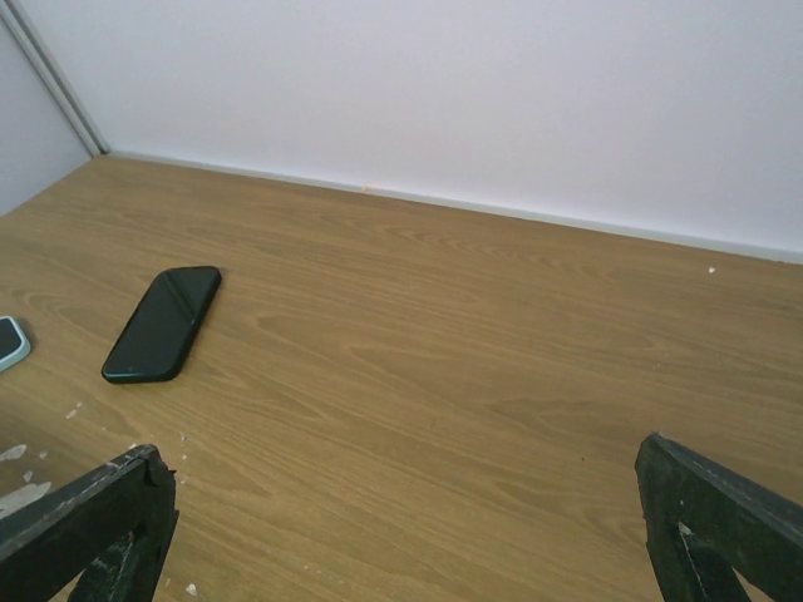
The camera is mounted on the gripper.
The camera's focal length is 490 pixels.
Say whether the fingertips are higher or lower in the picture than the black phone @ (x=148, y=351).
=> lower
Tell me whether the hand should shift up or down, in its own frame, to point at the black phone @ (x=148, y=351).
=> down
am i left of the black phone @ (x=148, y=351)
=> no
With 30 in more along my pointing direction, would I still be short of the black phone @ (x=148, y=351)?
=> no
